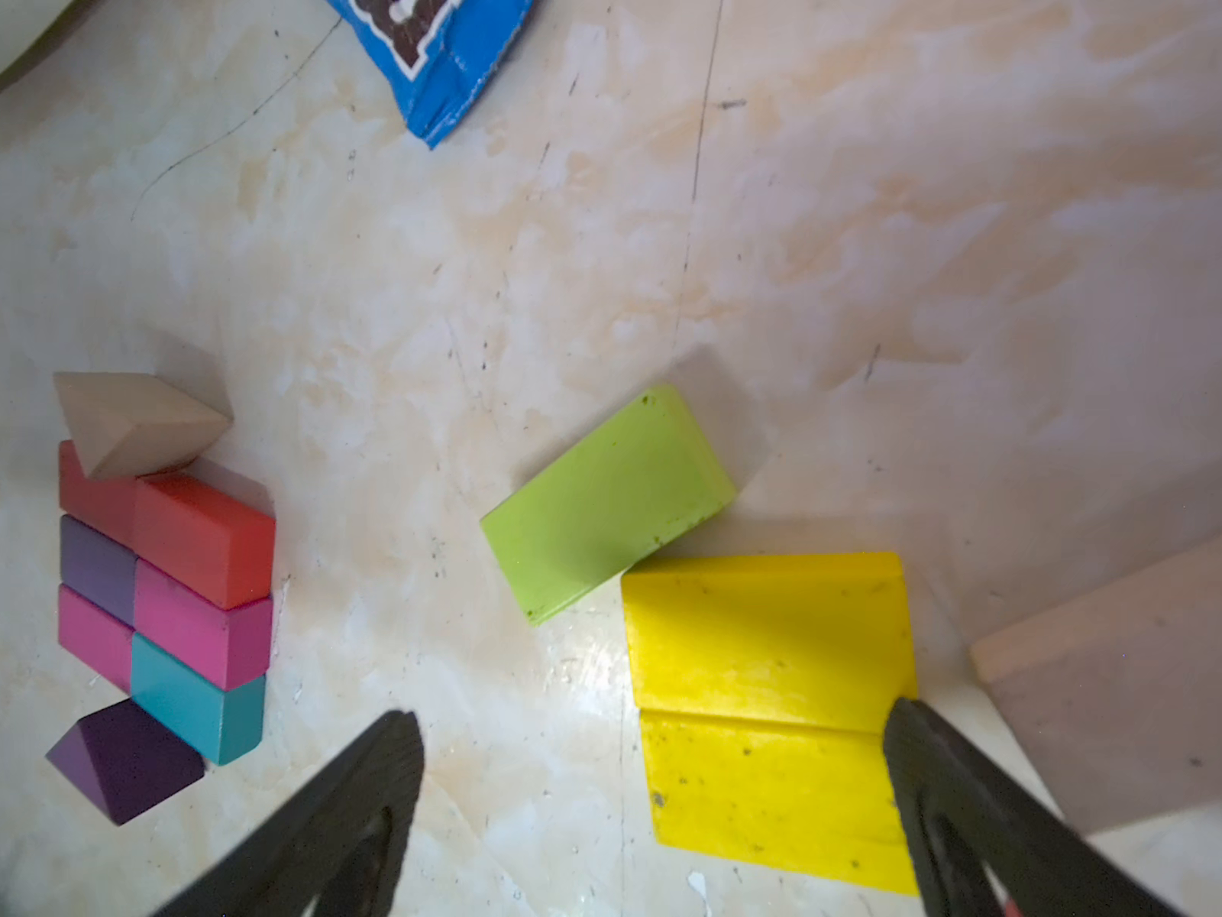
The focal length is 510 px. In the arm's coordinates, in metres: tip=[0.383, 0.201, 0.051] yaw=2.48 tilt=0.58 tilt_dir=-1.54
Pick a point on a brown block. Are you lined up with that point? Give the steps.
Brown block: pixel (143, 428)
Where the gripper would land: (693, 679)
Gap right in the image ≈ -0.190 m
Gap up in the image ≈ 0.052 m
Image right, in the arm's axes = (cos(yaw), sin(yaw)) = (cos(2.48), sin(2.48)) = (-0.789, 0.614)
Image up, in the arm's axes = (-sin(yaw), cos(yaw)) = (-0.614, -0.789)
Move = gap right × image right + gap up × image up = -0.190 × (-0.789, 0.614) + 0.052 × (-0.614, -0.789) = (0.118, -0.158) m
Target = tip + move = (0.383, 0.201) + (0.118, -0.158) = (0.501, 0.043) m
Length of the move = √(0.118² + (-0.158)²) = 0.197 m
Lined up (within 0.02 m)? 0.197 ≥ 0.02, so no
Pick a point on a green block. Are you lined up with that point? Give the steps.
Green block: pixel (636, 485)
Where the gripper would land: (693, 679)
Gap right in the image ≈ -0.014 m
Gap up in the image ≈ 0.041 m
Image right, in the arm's axes = (cos(yaw), sin(yaw)) = (cos(2.48), sin(2.48)) = (-0.789, 0.614)
Image up, in the arm's axes = (-sin(yaw), cos(yaw)) = (-0.614, -0.789)
Move = gap right × image right + gap up × image up = -0.014 × (-0.789, 0.614) + 0.041 × (-0.614, -0.789) = (-0.014, -0.041) m
Target = tip + move = (0.383, 0.201) + (-0.014, -0.041) = (0.369, 0.160) m
Length of the move = √((-0.014)² + (-0.041)²) = 0.043 m
Lined up (within 0.02 m)? 0.043 ≥ 0.02, so no
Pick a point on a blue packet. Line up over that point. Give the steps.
Blue packet: pixel (438, 43)
Where the gripper would land: (693, 679)
Gap right in the image ≈ -0.068 m
Gap up in the image ≈ 0.145 m
Image right, in the arm's axes = (cos(yaw), sin(yaw)) = (cos(2.48), sin(2.48)) = (-0.789, 0.614)
Image up, in the arm's axes = (-sin(yaw), cos(yaw)) = (-0.614, -0.789)
Move = gap right × image right + gap up × image up = -0.068 × (-0.789, 0.614) + 0.145 × (-0.614, -0.789) = (-0.035, -0.156) m
Target = tip + move = (0.383, 0.201) + (-0.035, -0.156) = (0.348, 0.045) m
Length of the move = √((-0.035)² + (-0.156)²) = 0.160 m
Lined up to begin with (within 0.02 m)? 0.160 ≥ 0.02, so no
